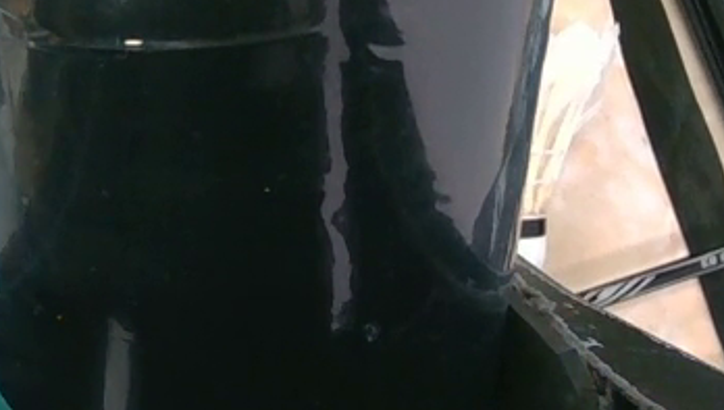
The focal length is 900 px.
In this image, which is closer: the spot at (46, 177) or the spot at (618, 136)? spot at (46, 177)
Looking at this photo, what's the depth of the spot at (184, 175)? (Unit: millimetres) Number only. 71
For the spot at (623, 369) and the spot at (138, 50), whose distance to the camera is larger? spot at (623, 369)
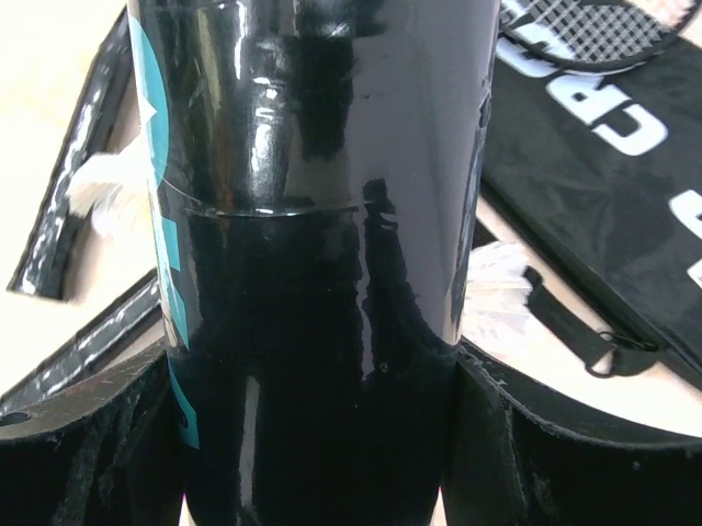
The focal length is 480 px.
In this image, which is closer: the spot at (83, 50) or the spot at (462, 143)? spot at (462, 143)
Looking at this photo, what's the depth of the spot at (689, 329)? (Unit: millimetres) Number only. 304
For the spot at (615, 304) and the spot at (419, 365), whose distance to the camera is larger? spot at (615, 304)
